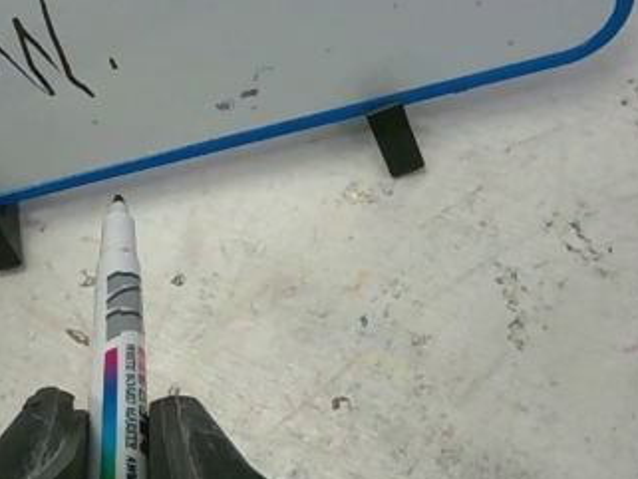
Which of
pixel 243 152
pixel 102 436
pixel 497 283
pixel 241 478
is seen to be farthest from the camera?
pixel 243 152

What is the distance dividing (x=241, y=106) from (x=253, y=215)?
0.044 metres

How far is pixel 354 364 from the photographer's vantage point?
311 mm

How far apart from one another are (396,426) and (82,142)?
0.500 ft

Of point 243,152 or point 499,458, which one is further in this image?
point 243,152

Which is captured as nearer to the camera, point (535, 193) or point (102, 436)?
point (102, 436)

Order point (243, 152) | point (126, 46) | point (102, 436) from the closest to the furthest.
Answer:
point (102, 436), point (126, 46), point (243, 152)

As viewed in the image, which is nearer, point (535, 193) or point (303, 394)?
point (303, 394)

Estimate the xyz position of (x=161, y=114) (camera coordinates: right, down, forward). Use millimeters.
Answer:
(-58, -46, 313)

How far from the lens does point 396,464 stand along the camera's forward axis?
29.6cm

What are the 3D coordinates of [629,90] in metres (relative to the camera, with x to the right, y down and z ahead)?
(0.109, -0.053, 0.347)

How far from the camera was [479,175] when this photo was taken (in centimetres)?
33.8

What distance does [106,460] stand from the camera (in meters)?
0.120

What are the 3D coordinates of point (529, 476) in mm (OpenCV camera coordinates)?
(66, 76, 292)

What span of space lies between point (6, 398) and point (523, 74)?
225mm

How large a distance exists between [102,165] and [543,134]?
0.163 metres

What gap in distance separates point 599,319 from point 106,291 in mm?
198

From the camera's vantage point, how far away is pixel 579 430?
0.975ft

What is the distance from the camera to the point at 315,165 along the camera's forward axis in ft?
1.131

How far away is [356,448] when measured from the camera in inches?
11.77

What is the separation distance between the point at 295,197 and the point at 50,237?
0.328ft

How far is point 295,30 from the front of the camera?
11.76 inches

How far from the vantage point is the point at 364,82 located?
32.1 cm
